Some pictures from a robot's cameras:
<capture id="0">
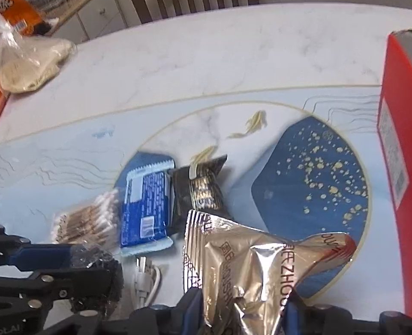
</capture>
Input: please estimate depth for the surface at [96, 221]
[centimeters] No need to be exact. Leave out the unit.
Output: 26
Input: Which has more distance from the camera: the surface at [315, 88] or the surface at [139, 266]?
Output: surface at [315, 88]
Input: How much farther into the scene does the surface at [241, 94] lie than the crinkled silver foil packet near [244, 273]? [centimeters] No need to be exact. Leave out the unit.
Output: 24
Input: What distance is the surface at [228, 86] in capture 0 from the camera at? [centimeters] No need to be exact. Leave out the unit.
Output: 37
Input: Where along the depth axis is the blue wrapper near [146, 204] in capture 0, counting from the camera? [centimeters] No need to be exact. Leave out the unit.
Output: 26
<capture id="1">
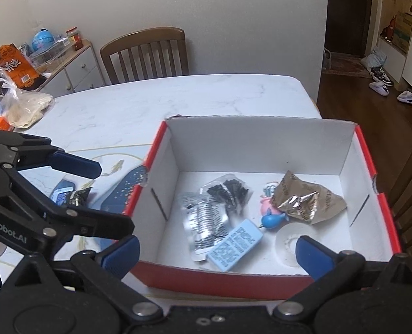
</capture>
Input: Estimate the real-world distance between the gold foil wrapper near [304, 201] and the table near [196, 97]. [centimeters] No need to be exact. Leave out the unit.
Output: 37
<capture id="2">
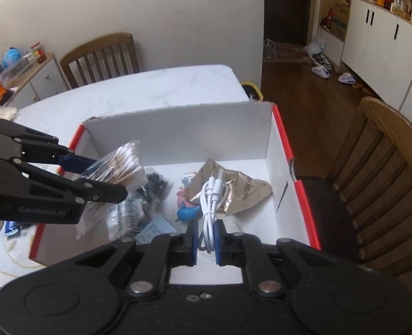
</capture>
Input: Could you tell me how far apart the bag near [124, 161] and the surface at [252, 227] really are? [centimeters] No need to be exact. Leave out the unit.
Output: 17
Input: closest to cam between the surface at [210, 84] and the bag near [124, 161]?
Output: bag near [124, 161]
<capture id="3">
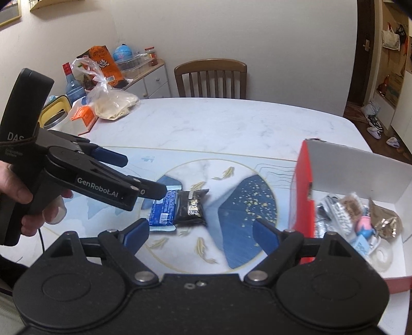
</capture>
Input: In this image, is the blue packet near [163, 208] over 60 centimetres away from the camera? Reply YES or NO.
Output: NO
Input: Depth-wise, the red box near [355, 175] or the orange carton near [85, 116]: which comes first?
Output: red box
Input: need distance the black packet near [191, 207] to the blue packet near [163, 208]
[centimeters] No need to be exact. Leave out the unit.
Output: 4
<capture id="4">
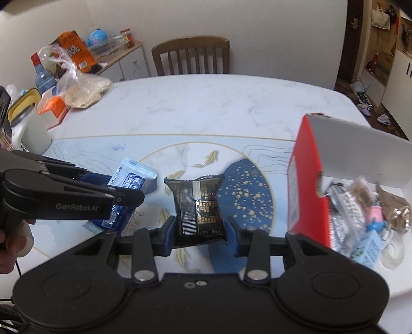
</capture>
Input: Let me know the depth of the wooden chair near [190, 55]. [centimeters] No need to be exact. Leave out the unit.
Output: 90
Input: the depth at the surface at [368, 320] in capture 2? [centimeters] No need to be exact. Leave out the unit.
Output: 3
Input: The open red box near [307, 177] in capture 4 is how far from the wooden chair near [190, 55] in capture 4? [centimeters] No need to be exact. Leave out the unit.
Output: 102
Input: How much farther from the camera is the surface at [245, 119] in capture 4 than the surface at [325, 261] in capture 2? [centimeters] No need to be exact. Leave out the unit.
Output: 27
